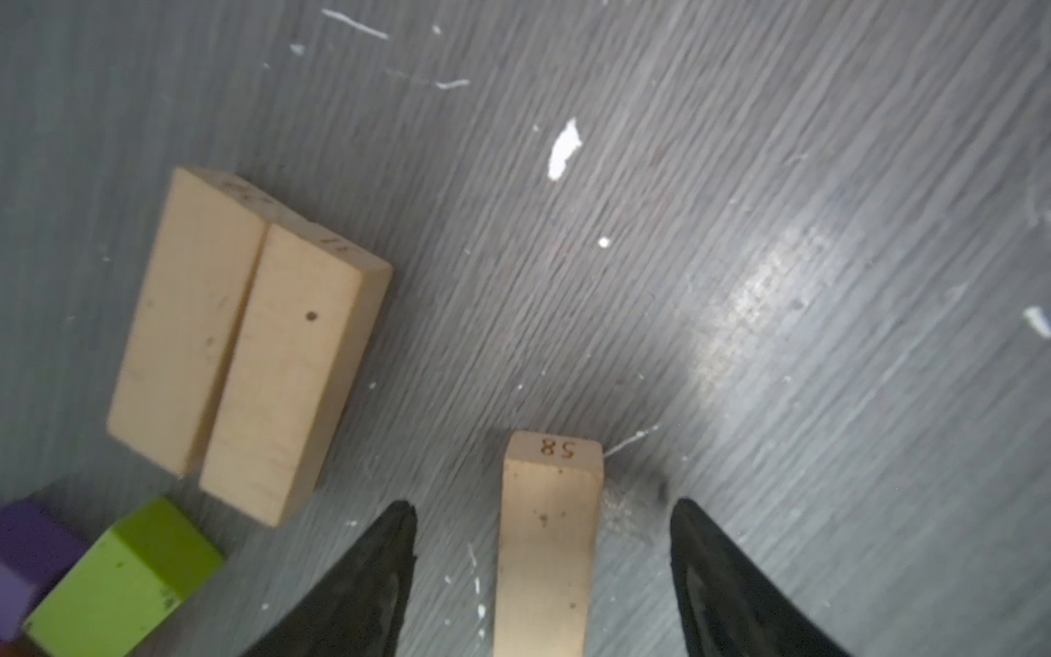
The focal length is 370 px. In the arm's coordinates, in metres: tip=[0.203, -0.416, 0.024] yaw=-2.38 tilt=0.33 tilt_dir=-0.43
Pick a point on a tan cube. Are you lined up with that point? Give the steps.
Tan cube: at (552, 466)
Where the gripper would land: (536, 525)
Offset right in the image ≈ 0.005 m
Offset up in the image ≈ 0.016 m
Image right, in the arm's axes = (cos(yaw), sin(yaw)) = (cos(-2.38), sin(-2.38)) = (-0.724, -0.690)
Image up, in the arm's axes = (-sin(yaw), cos(yaw)) = (0.690, -0.724)
Move = offset right * image right + offset up * image up = 0.005 * (-0.724, -0.690) + 0.016 * (0.690, -0.724) = (0.007, -0.015) m
Goal = tip + move = (0.203, -0.416) + (0.007, -0.015) = (0.210, -0.431) m
Distance to move = sqrt(0.007^2 + (-0.015)^2) = 0.017 m
Lined up (within 0.02 m)? 0.017 < 0.02, so yes
